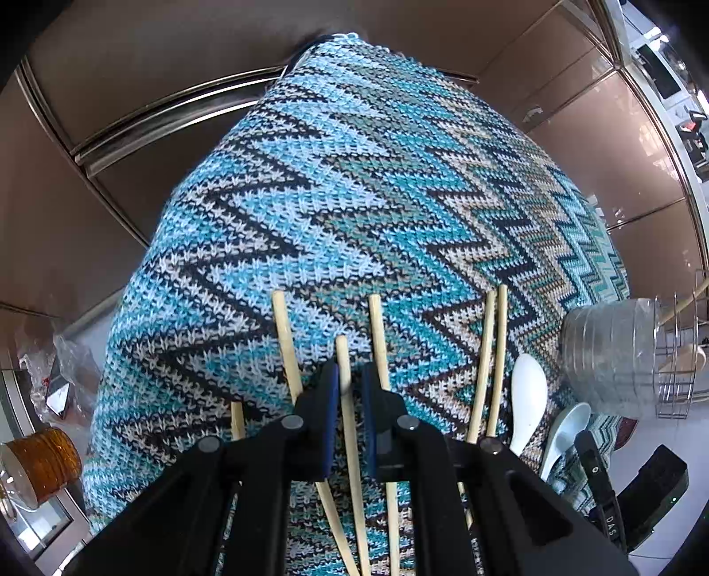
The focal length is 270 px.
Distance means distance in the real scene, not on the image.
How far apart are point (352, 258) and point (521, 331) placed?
0.132m

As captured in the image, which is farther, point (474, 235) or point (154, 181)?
point (154, 181)

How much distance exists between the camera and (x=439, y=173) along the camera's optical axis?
0.542ft

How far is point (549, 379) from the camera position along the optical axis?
0.566ft

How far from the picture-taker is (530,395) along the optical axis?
6.10 inches

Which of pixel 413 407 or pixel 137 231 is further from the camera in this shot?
pixel 137 231

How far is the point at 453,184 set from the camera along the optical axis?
16.8 cm

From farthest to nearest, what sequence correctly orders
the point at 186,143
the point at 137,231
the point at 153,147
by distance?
1. the point at 137,231
2. the point at 186,143
3. the point at 153,147

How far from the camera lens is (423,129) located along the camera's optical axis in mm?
171

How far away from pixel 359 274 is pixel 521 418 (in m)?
0.150

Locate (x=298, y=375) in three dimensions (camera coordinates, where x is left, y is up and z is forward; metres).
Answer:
(0.023, -0.034, 0.115)

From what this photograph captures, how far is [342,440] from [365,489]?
0.032 m

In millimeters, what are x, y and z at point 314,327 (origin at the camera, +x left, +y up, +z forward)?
(17, -13, 124)

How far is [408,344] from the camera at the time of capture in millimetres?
137

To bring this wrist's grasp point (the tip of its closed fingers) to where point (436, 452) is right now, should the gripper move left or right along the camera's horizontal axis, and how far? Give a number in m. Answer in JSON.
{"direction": "right", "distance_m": 0.024}

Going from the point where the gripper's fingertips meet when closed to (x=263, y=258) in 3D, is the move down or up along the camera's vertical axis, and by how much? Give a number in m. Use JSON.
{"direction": "up", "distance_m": 0.053}

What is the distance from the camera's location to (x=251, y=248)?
12.0cm

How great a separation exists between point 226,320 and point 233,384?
1.13 inches

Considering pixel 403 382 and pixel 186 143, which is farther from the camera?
pixel 186 143

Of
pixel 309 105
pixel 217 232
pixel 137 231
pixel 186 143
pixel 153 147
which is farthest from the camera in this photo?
pixel 137 231

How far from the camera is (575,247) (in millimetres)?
219

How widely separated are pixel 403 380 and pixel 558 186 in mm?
283

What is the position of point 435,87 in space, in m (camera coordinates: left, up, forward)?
(-0.079, 0.199, 0.190)

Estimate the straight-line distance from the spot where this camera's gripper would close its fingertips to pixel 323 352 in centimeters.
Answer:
1.8

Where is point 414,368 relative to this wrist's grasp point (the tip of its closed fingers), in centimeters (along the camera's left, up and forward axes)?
(-3.3, -0.2, 0.6)

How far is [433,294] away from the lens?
5.79 inches

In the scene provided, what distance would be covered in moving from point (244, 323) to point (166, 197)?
27.8 cm
